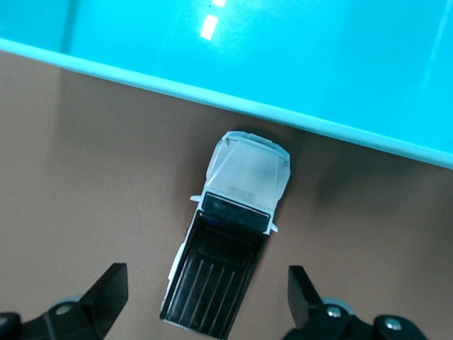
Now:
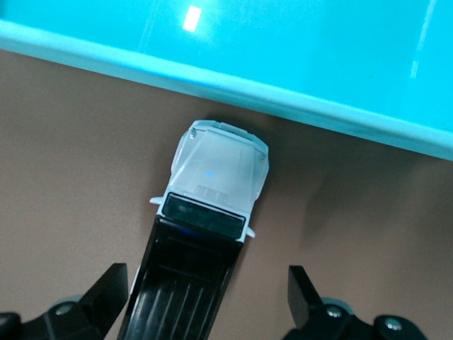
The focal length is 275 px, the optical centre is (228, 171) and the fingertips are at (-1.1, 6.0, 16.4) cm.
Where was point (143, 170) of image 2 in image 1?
[179, 171]
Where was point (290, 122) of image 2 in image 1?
[308, 133]
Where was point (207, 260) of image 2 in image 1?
[238, 247]
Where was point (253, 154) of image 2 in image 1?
[277, 161]
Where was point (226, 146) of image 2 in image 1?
[254, 154]
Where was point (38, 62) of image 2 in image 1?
[96, 80]
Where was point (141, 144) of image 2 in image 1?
[178, 148]
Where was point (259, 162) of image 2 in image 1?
[282, 168]
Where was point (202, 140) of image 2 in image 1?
[234, 148]
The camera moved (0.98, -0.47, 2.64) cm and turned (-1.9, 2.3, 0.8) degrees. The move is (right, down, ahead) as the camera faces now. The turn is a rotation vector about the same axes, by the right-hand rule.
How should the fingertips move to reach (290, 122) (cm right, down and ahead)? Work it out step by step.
Same point in image 1: (308, 133)
Lens distortion: small
With the camera's turn undone = (308, 133) rotated by (1.9, -2.3, -0.8) degrees = (296, 123)
Parallax in x = 296 - 290 = 6 px, too small to triangulate
Estimated depth ≈ 16.8 cm
Right of the camera = (x - centre x) * depth / focal length = (290 - 228) * 16.8 / 275 = 3.8 cm
Down from the camera = (y - centre y) * depth / focal length = (122 - 171) * 16.8 / 275 = -3.0 cm
Offset = (right, down, depth) - fingertips = (3.8, -3.0, 16.8) - (-1.1, 6.0, 16.4) = (4.9, -9.0, 0.4) cm
Between the fingers? no
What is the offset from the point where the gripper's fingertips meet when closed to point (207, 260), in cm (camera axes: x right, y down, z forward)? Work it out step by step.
Same point in image 1: (238, 247)
Lens distortion: small
With the camera's turn undone = (238, 247) rotated by (1.9, -2.3, -0.8) degrees = (228, 237)
Parallax in y = 237 - 260 = -23 px
Pixels from centre = 237 - 171 = 66 px
Depth = (focal length * move down - pixels from centre * move ahead) / parallax = (275 * (-0.47) - 66 * 2.64) / (-23) = (-129.25 - 174.24) / (-23) = -303.49 / (-23) = 13.2 cm
Right of the camera = (x - centre x) * depth / focal length = (207 - 228) * 13.2 / 275 = -1.0 cm
Down from the camera = (y - centre y) * depth / focal length = (260 - 171) * 13.2 / 275 = 4.3 cm
Offset = (right, down, depth) - fingertips = (-1.0, 4.3, 13.2) - (-1.1, 6.0, 16.4) = (0.1, -1.7, -3.2) cm
Between the fingers? no
